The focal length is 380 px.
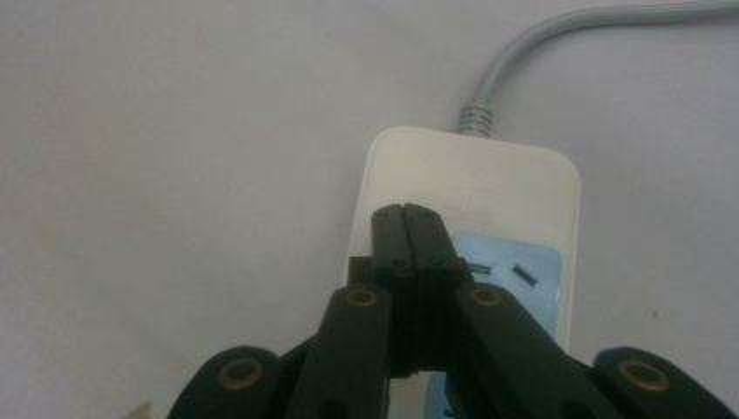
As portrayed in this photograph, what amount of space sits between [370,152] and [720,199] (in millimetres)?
139

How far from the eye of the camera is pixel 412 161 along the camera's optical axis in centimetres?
12.5

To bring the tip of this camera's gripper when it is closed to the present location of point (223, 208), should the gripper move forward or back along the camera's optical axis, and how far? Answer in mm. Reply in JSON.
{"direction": "forward", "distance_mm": 43}

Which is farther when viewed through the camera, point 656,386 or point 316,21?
point 316,21

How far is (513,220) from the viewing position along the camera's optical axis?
0.390ft

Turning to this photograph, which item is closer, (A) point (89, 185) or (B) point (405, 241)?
(B) point (405, 241)

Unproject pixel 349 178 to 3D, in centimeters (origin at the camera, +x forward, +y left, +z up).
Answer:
(15.5, 0.8, 1.2)

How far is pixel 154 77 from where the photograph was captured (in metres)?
0.169

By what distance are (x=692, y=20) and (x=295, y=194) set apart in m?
0.185

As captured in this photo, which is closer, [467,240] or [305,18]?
[467,240]

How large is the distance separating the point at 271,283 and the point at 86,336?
2.94 inches

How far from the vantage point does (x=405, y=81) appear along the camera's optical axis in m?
0.163

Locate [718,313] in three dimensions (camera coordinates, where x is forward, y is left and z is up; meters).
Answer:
(0.138, -0.128, -0.038)

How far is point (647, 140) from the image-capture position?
0.153 meters

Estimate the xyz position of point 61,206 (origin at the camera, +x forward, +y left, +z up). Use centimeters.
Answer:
(15.8, 12.9, 0.1)

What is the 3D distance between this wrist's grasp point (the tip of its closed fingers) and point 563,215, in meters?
0.053

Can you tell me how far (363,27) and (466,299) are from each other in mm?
141

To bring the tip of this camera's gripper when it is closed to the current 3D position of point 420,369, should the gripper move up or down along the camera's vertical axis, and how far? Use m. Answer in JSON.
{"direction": "down", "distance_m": 0.027}

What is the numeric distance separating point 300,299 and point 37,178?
0.126 meters

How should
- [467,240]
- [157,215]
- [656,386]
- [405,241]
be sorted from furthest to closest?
[157,215]
[467,240]
[405,241]
[656,386]

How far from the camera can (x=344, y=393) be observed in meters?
0.049

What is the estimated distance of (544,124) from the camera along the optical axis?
0.156 m

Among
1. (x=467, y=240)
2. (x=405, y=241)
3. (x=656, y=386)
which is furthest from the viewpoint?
(x=467, y=240)

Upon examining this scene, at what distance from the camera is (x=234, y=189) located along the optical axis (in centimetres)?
15.6

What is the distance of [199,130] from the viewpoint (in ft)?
0.534

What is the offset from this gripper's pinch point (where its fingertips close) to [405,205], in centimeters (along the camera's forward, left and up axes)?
(0.9, -0.3, 0.8)

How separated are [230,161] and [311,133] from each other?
3.6 centimetres
